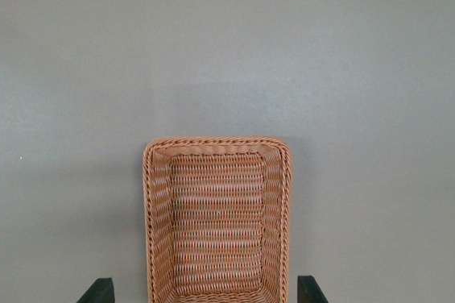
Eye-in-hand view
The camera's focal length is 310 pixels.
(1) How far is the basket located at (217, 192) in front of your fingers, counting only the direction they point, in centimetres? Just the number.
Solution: 40.0
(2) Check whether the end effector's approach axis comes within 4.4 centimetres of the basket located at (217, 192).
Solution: Yes.
